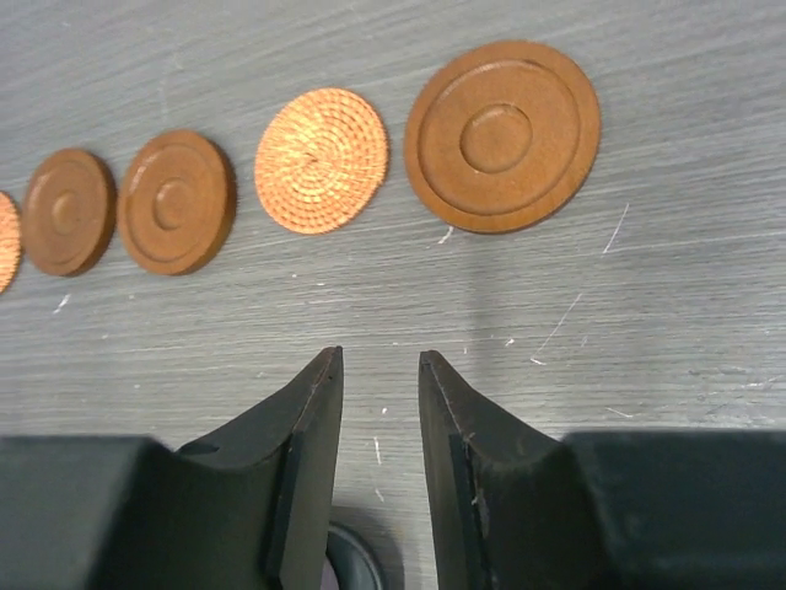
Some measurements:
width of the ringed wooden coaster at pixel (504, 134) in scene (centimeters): 11
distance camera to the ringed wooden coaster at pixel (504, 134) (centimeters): 27
